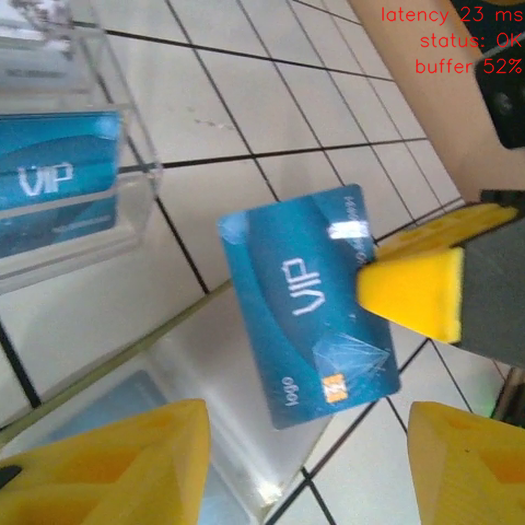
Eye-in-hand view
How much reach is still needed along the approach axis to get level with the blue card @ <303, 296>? The fingertips would draw even with the blue card @ <303, 296> after a forward move of 2.7 in.
